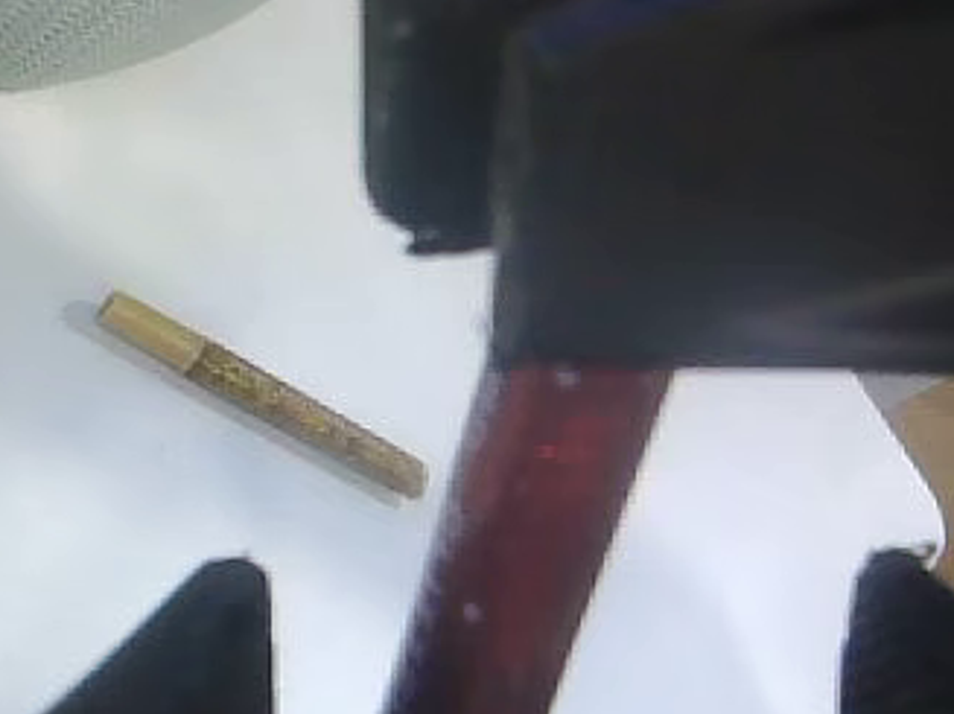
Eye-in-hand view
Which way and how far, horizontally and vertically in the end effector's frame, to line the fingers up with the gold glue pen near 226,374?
Left by 10.2 centimeters, then down by 11.9 centimeters
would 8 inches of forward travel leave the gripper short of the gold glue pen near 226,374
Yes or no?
Yes
